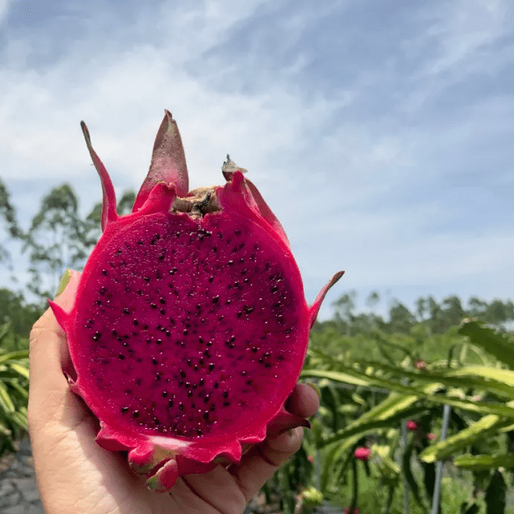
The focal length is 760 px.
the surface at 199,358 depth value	0.286 meters
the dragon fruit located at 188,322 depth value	0.286 meters
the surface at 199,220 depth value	0.296 meters
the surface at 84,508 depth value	0.295 meters
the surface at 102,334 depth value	0.290 meters
